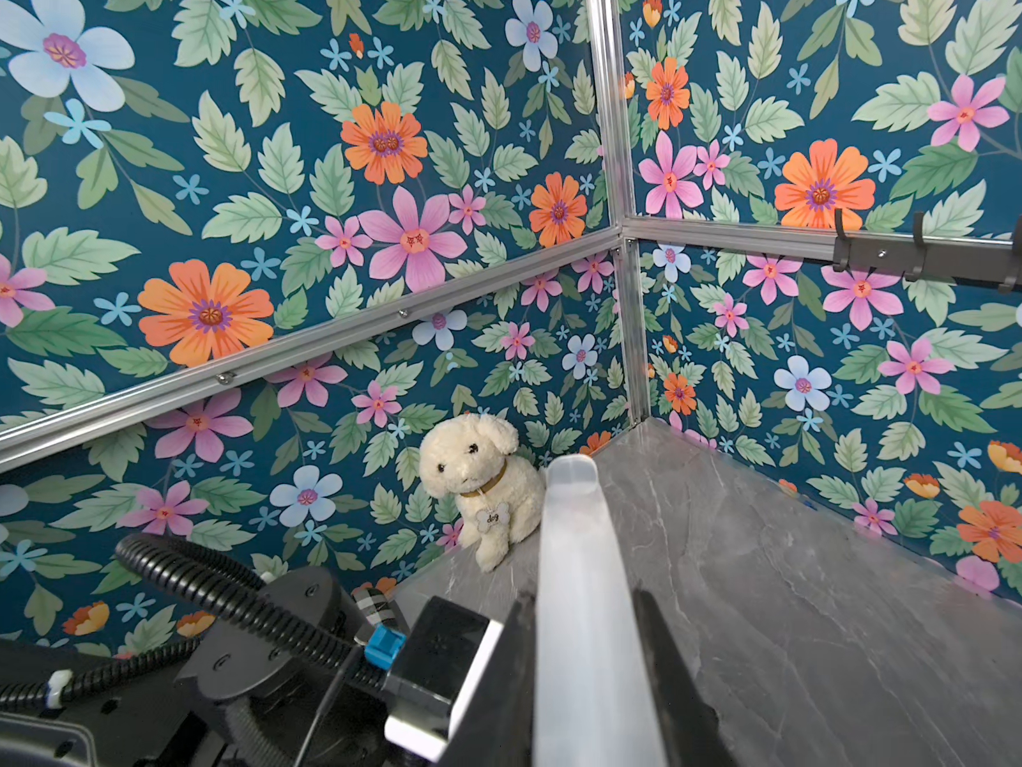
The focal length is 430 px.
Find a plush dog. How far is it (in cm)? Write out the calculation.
Position in the image: (468, 461)
Edge pixels: (446, 420), (521, 540)
Size in the image = √((521 - 446)² + (540 - 420)²) = 142 px
Real size ≈ 22.4 cm
Depth = focal length × real size / size in the image = 430 × 22.4 / 142 = 67.8 cm
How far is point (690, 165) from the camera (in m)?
0.665
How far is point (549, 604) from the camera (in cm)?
8.8
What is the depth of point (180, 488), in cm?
52.3
